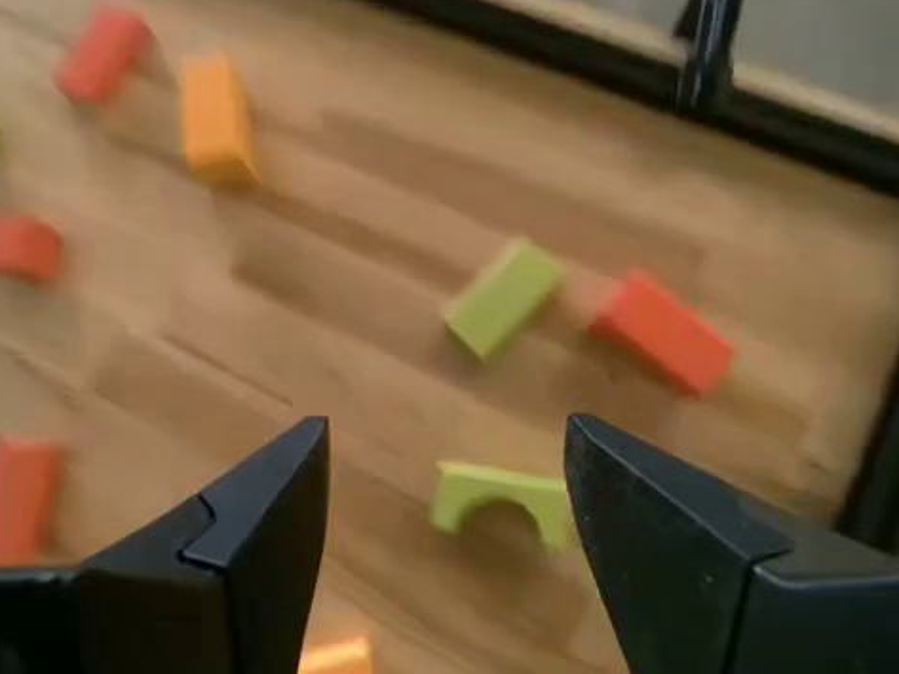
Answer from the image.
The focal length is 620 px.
What is the remaining forward travel for the fingers to reach the cube @ [18, 245]? In m, please.
about 0.235 m

Ignoring left-right and up-down, how far ahead of the fingers along the approach axis is the yellow-green block @ [517, 283]? In m, please.
about 0.211 m

Could you tell me how far to the left or right the yellow-green block @ [517, 283] is from the fingers? In m, please.
0.053 m to the right

Checking alignment with the cube @ [18, 245]: does the arm go left or right?
left

